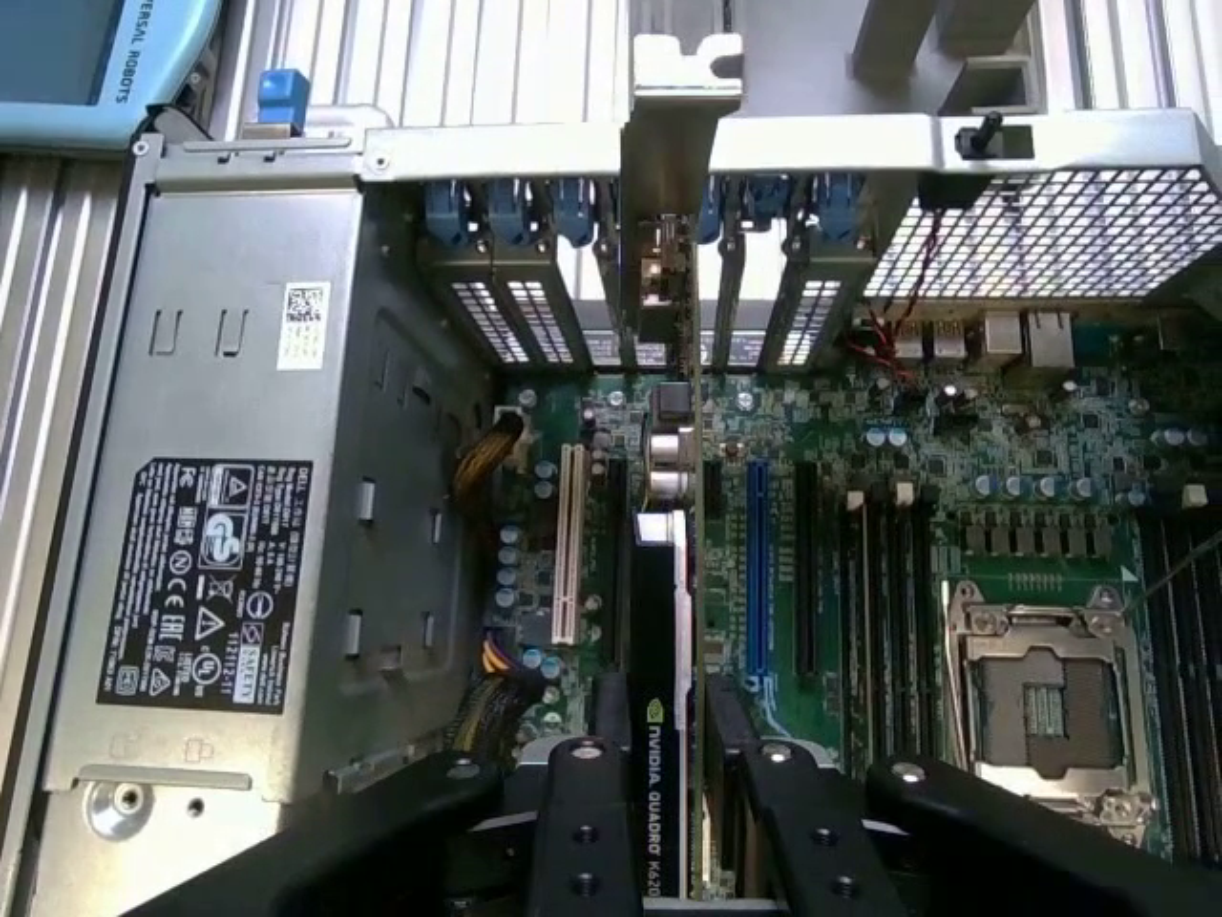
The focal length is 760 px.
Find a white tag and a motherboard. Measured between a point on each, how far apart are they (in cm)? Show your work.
White tag: pixel (302, 323), depth ~ 20.8 cm
Motherboard: pixel (948, 545), depth ~ 32.1 cm
Offset across the image ~ 24.1 cm
Depth offset = 32.1 - 20.8 = 11.3 cm
Distance = sqrt(offset across the image**2 + depth offset**2) = sqrt(24.1**2 + 11.3**2) = 26.6 cm
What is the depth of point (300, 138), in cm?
21.7
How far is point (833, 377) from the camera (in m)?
0.340
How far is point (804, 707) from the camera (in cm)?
31.3
